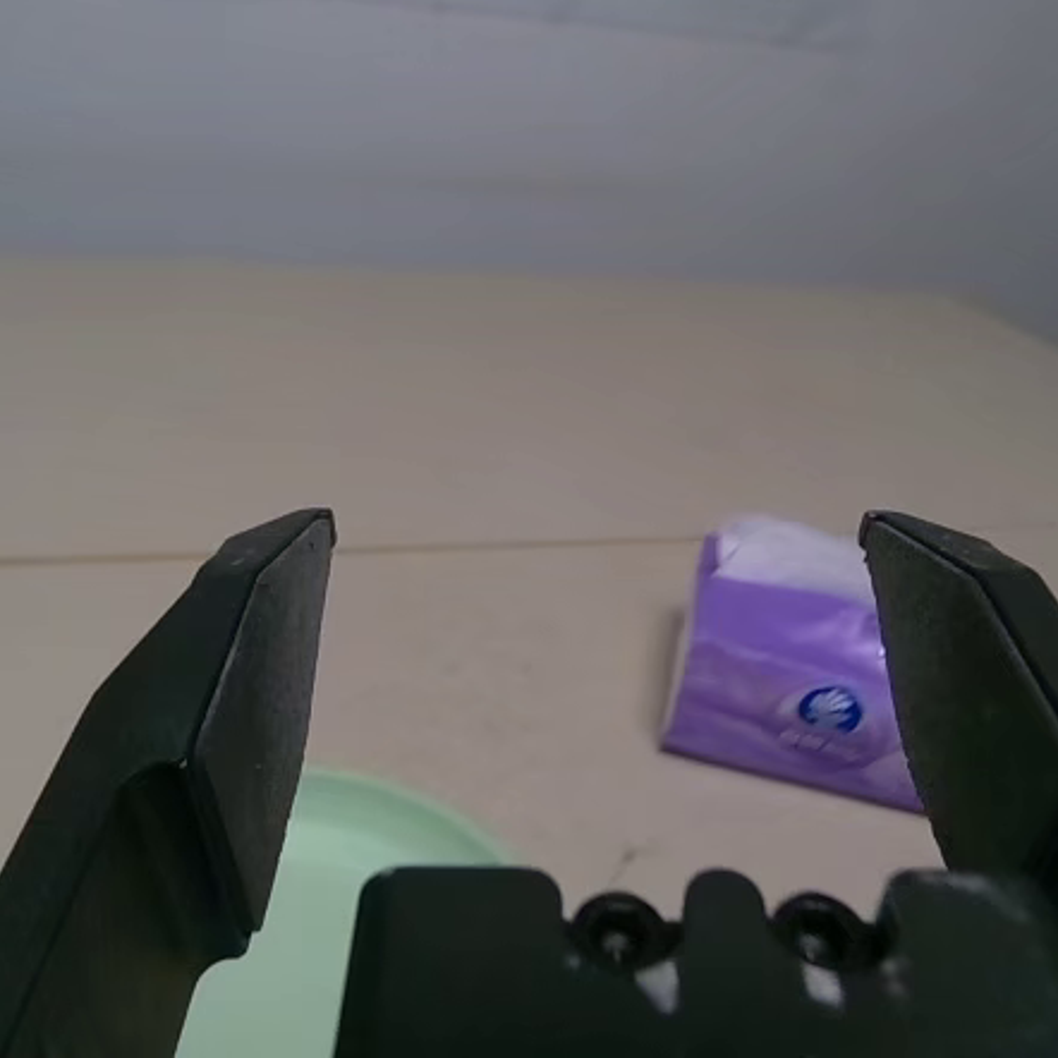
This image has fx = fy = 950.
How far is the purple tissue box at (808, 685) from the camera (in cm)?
39.7
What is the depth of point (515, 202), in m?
1.45
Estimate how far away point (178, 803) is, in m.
0.08
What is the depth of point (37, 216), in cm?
130.6
